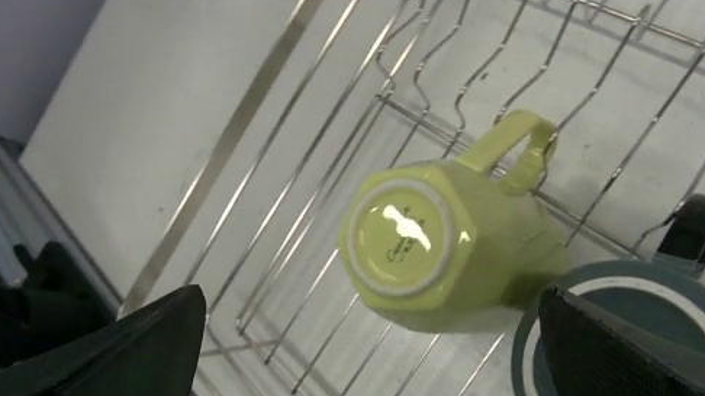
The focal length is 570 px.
the pale yellow opaque cup depth along approach from the gripper tips: 5.1 cm
the dark grey-black mug depth along approach from the gripper tips: 1.7 cm
lateral gap from the gripper to the pale yellow opaque cup: 2.7 cm to the right
the dark grey-black mug horizontal offset from tool tip: 10.2 cm to the right
